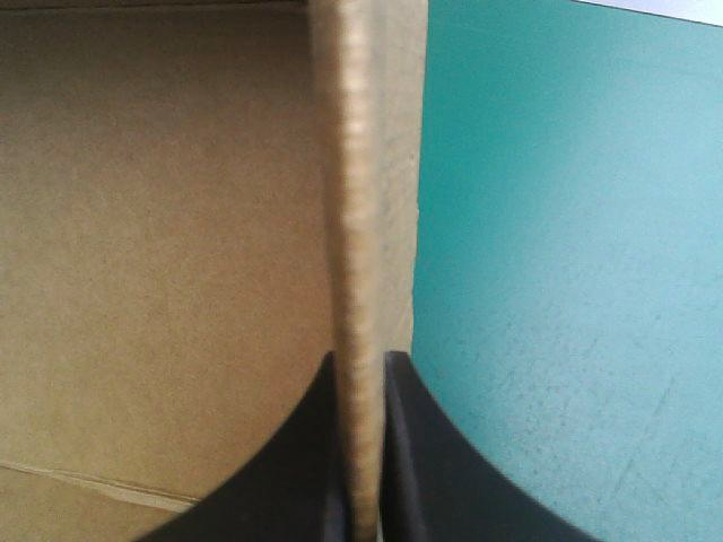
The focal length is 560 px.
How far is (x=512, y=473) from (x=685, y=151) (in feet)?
0.838

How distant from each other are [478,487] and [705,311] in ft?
1.116

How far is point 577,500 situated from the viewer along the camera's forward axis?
1.036ft

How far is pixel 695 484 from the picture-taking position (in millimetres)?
308

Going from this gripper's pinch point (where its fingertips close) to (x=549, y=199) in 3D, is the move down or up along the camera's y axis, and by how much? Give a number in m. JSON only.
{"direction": "up", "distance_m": 0.065}

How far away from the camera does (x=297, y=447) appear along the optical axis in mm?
81

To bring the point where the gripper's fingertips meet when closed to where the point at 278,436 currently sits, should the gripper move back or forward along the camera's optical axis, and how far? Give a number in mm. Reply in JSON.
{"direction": "back", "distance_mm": 38}

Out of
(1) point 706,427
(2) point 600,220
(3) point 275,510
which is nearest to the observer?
(3) point 275,510

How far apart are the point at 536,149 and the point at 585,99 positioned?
0.194 ft

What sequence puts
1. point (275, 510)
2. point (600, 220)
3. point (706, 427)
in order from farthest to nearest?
point (600, 220) → point (706, 427) → point (275, 510)

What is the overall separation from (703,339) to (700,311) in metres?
0.018

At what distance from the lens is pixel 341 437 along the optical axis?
8.5cm

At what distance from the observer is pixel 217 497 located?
6.8cm

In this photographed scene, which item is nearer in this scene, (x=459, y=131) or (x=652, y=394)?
(x=652, y=394)

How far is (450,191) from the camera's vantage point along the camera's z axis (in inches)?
16.73

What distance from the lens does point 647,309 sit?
1.167 feet

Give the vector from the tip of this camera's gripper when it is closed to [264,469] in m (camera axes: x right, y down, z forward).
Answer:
(-0.014, -0.002, -0.048)

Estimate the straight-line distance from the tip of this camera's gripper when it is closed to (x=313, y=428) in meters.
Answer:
0.038

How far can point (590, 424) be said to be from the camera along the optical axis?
0.333 meters

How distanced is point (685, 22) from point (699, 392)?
11.76 inches

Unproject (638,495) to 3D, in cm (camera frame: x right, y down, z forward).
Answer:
(15.4, 13.8, 31.1)

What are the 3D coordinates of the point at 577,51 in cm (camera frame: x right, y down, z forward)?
(17.8, -15.9, 46.2)

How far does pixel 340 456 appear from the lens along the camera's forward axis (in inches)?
3.14

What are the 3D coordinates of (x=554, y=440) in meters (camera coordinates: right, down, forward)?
(0.114, 0.116, 0.332)

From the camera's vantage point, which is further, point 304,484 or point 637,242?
point 637,242

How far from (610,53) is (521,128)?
0.326ft

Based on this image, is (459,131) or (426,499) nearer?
(426,499)
